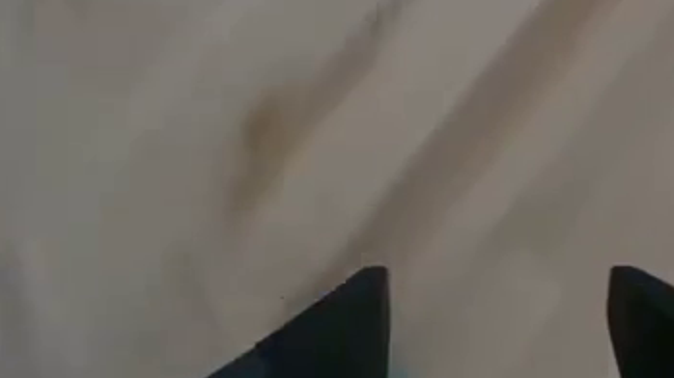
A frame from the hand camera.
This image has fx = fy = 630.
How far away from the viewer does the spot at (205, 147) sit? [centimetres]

I'd say 23.6 cm.

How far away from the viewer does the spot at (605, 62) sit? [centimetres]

I'd say 24.9 cm.

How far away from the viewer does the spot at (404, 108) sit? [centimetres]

I'd say 24.2 cm.

